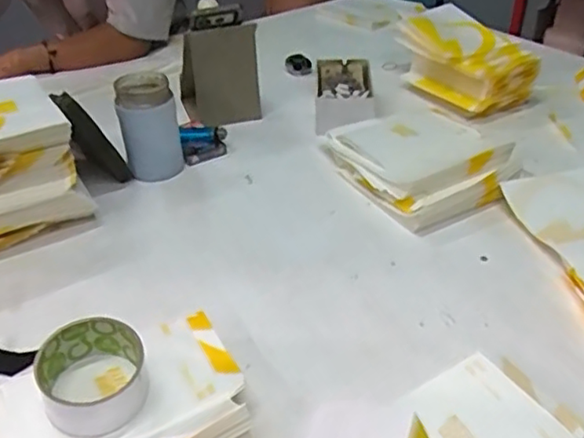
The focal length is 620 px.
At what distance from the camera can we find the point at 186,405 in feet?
1.65

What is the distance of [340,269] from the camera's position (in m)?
0.70

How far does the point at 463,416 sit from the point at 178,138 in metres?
0.55

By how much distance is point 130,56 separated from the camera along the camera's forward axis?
131.9 cm

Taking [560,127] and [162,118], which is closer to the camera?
[162,118]

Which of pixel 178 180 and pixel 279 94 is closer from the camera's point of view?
pixel 178 180

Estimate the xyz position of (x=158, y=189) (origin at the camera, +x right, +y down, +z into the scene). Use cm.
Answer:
(-18.5, -4.1, 85.6)

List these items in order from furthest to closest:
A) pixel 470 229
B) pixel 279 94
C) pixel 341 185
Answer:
pixel 279 94 > pixel 341 185 > pixel 470 229

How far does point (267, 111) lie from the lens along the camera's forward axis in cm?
103.9

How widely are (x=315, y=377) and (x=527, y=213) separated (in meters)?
0.35

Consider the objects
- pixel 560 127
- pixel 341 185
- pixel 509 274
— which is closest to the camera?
pixel 509 274

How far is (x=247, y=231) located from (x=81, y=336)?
28.0 cm

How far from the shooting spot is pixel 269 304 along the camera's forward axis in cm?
65.6

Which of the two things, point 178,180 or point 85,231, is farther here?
point 178,180

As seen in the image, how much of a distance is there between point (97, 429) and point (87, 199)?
357 mm

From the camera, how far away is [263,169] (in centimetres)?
88.4

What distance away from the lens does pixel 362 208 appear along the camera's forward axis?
79.4cm

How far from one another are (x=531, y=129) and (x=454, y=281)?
0.42 m

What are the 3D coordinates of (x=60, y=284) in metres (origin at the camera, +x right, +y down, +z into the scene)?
(-0.265, 0.075, 0.711)

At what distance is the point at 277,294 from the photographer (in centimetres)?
66.8

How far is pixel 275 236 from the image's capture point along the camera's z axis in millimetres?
752

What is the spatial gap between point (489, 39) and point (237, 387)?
78.5cm

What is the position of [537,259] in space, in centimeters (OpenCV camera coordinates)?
(27.4, 4.5, 69.3)
